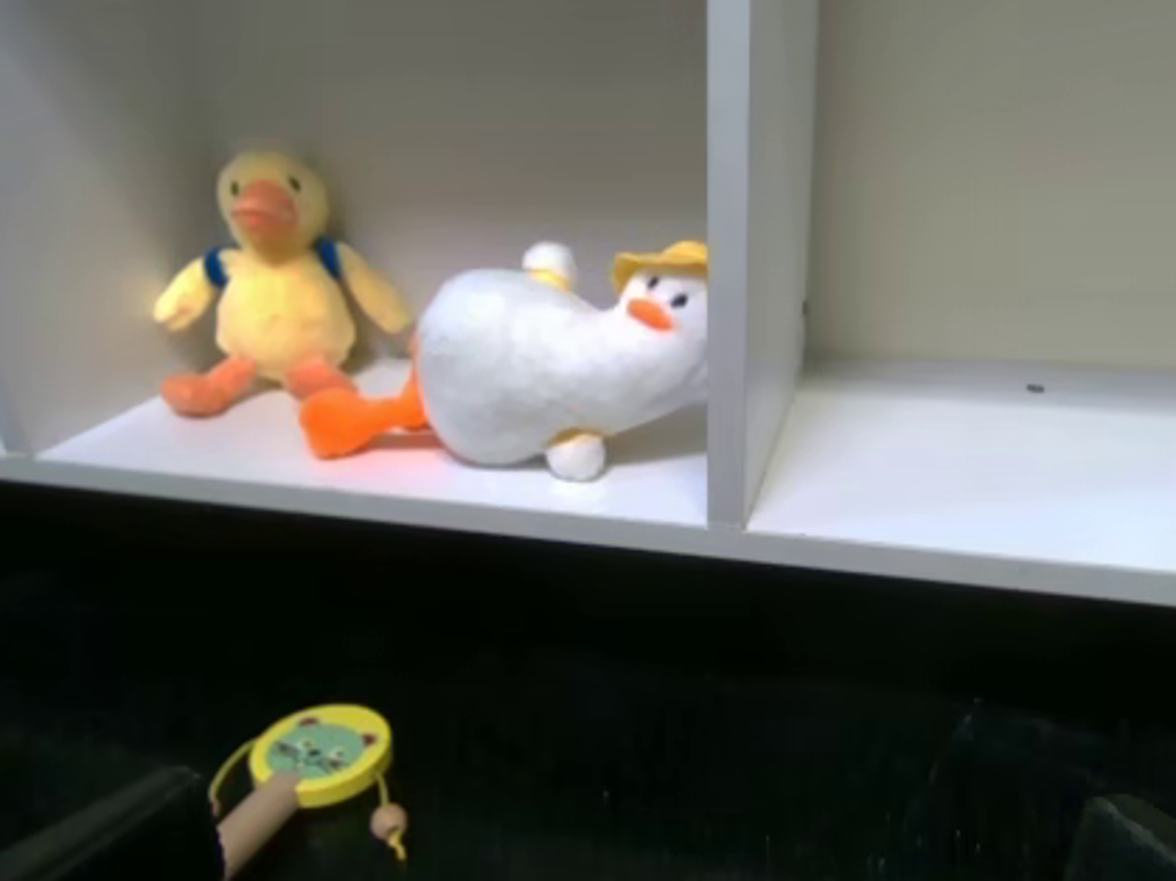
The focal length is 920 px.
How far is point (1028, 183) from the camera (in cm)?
43.0
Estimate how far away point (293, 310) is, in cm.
44.2
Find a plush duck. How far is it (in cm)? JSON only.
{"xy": [282, 276], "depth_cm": 44.1}
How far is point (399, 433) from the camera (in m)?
0.397
